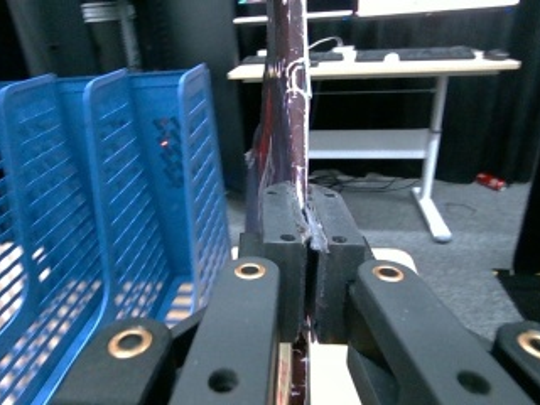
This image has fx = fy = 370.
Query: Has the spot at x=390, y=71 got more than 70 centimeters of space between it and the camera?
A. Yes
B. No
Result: A.
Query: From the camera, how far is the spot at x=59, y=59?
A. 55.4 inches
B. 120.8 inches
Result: A.
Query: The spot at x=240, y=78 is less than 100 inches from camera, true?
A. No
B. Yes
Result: B.
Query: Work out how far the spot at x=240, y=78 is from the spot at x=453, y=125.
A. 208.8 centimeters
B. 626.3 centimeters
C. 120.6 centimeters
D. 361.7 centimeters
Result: C.
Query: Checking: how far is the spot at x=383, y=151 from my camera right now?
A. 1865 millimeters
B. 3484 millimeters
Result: A.
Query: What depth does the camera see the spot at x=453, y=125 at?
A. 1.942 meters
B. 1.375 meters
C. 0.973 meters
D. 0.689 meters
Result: A.
